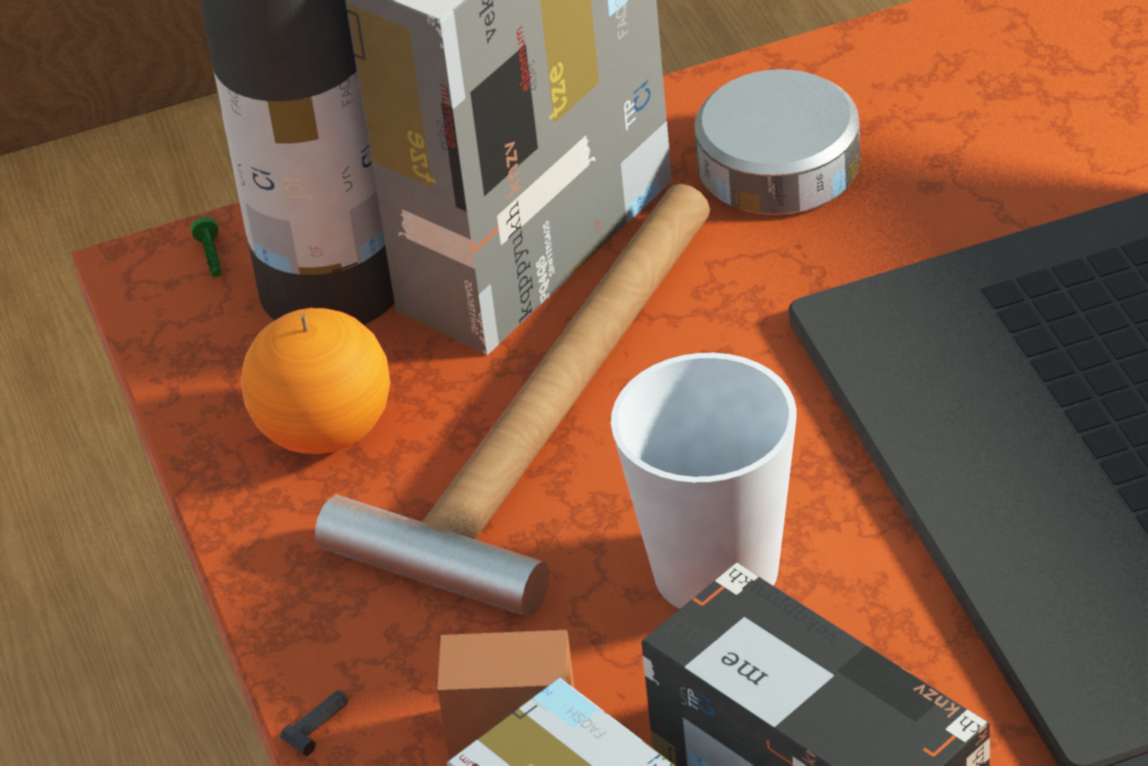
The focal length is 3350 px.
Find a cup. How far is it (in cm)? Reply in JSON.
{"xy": [706, 439], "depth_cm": 153.8}
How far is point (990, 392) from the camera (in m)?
1.604
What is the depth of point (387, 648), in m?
1.533
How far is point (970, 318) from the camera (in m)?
1.643
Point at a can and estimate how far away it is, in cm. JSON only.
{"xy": [778, 142], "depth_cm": 171.8}
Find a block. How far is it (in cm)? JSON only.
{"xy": [495, 678], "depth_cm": 145.1}
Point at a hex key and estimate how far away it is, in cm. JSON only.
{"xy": [312, 723], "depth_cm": 149.6}
